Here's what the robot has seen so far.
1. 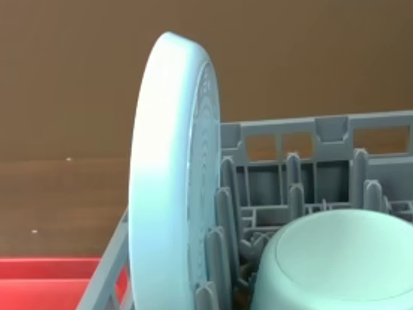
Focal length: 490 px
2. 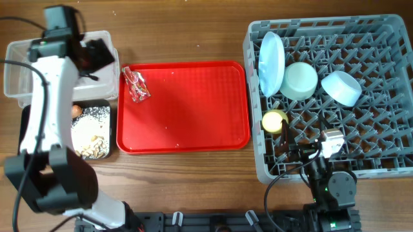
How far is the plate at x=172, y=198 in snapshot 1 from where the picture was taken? 202 millimeters.
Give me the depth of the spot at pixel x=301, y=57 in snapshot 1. 579 millimeters.
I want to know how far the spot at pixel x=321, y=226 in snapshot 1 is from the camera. 281 millimeters.
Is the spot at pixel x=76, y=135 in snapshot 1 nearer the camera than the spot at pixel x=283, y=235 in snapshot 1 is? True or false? False.
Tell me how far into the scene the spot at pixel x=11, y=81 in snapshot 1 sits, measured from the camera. 648 millimeters.
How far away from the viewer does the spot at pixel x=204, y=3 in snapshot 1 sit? 570 millimeters.
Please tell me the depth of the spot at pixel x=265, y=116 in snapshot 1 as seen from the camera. 615 millimeters.
